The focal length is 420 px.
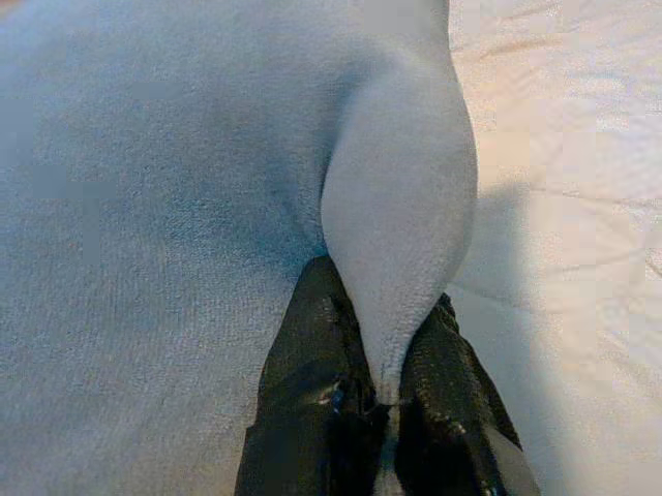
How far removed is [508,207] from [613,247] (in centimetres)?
8.8

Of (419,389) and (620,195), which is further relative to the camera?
(620,195)

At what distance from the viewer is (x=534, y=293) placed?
27.1 cm

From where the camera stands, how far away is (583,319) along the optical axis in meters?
0.24

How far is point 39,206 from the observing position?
0.288 feet

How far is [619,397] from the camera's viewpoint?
20.7 centimetres

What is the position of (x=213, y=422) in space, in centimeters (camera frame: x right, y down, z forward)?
(-2.1, 3.2, 7.8)

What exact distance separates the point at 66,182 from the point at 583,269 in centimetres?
28.3

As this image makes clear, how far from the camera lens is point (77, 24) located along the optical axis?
10.4 cm

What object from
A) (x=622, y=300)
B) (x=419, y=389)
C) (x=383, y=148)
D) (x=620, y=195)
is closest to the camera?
(x=419, y=389)

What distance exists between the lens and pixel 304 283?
3.19 inches

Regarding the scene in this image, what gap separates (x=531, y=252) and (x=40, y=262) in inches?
11.54

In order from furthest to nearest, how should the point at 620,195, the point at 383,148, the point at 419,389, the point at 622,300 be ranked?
the point at 620,195 > the point at 622,300 > the point at 383,148 > the point at 419,389

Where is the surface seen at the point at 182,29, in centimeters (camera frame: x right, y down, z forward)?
(-3.5, -5.1, 9.9)

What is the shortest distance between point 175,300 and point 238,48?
59mm

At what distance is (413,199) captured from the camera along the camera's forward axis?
0.241 feet

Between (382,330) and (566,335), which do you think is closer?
(382,330)

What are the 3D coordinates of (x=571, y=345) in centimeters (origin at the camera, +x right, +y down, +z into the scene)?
(13.5, 5.5, 23.6)

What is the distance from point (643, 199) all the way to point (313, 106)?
0.29m

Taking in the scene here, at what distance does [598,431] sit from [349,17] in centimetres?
21.5

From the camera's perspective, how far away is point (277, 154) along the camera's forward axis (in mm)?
95

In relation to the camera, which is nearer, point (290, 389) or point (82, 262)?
point (290, 389)

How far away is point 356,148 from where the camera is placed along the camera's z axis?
3.47 inches
